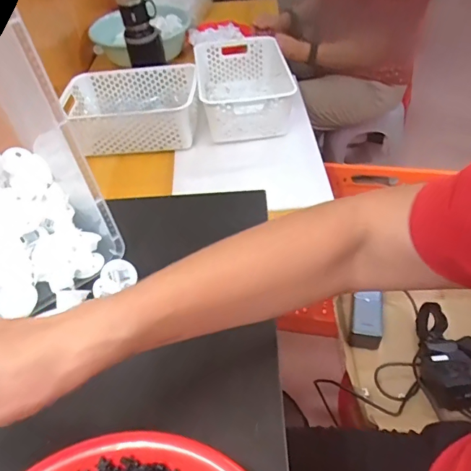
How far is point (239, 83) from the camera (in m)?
1.02
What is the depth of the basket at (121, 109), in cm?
103.4
